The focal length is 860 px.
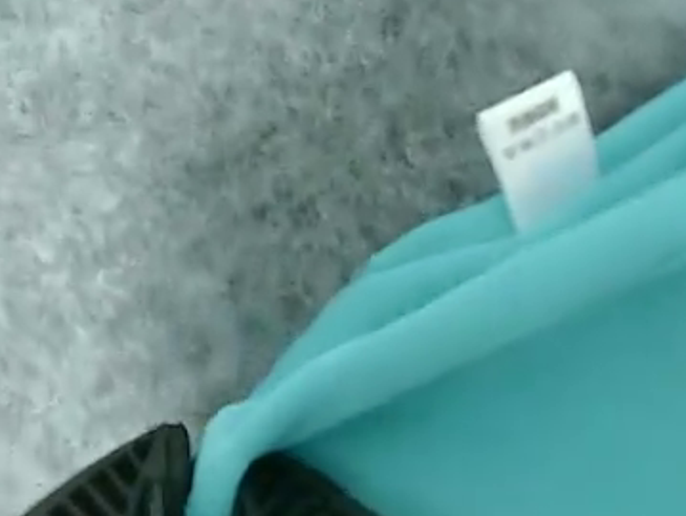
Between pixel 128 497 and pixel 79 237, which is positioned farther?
pixel 79 237

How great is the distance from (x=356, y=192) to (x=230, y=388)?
0.038m

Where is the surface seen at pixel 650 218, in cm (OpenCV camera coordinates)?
(3.9, -0.5, 11.7)

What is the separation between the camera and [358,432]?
0.417 feet

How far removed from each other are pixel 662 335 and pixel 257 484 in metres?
0.059

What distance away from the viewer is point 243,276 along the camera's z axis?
14.0 centimetres

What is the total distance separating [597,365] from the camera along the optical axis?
0.411 feet

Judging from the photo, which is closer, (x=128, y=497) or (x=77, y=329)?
(x=128, y=497)

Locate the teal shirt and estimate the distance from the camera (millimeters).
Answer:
(593,425), 126 millimeters

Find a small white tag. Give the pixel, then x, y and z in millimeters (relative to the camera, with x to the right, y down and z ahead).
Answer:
(535, 144), at (27, -16, 128)

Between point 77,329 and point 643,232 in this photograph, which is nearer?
point 643,232

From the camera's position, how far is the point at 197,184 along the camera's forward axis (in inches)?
5.52

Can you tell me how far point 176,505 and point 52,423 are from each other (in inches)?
1.51

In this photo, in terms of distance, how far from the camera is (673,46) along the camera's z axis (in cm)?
13.3

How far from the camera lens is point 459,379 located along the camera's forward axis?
12.6 cm

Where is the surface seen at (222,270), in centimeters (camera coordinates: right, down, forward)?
(-2.0, 0.2, 14.0)

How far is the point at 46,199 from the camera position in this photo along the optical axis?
0.143 metres

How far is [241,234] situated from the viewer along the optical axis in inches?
5.49

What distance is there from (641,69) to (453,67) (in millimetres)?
26
